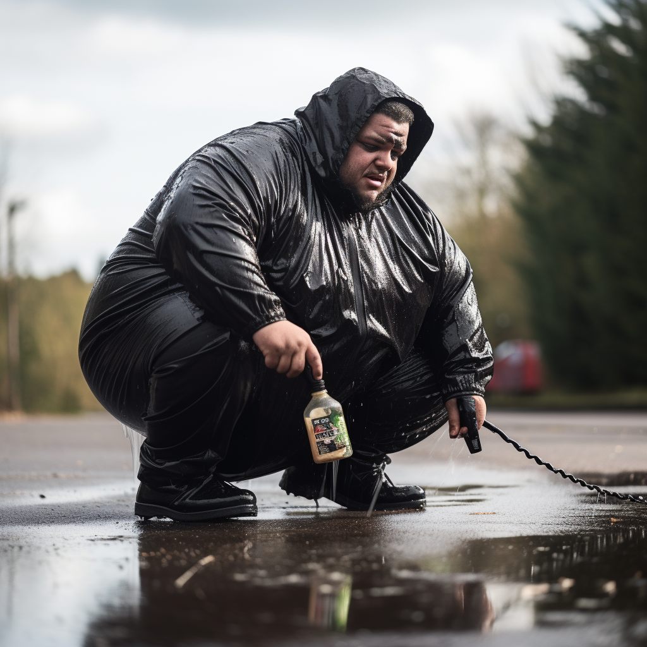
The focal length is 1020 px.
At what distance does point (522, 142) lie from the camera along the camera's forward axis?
23219mm

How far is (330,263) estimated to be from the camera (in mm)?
3428

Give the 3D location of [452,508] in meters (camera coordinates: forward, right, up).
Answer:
(3.85, 0.49, -0.70)

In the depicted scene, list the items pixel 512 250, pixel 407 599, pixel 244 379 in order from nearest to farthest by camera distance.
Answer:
pixel 407 599, pixel 244 379, pixel 512 250

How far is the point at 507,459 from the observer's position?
6594 mm

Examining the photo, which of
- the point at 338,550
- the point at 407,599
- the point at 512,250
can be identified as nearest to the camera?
the point at 407,599

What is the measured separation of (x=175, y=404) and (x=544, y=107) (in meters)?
25.9

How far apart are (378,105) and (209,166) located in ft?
2.08

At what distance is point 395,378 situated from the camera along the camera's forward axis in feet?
12.3

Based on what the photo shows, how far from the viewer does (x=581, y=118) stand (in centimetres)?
2206

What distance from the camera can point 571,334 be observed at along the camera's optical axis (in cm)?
2223

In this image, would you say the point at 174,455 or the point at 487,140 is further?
the point at 487,140

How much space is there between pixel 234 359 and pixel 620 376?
1861 cm

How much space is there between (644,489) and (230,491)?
203cm

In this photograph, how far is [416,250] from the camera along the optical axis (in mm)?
3730

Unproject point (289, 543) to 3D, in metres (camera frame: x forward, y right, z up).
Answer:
(2.87, -0.10, -0.62)

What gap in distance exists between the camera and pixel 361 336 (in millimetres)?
3459

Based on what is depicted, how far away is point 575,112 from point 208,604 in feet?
71.1

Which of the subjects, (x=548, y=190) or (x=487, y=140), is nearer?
(x=548, y=190)

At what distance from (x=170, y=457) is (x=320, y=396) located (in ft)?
1.85

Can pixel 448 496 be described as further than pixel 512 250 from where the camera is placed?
No

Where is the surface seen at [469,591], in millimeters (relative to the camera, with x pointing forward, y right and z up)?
(2186, 313, -575)

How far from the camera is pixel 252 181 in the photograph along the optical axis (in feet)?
10.9
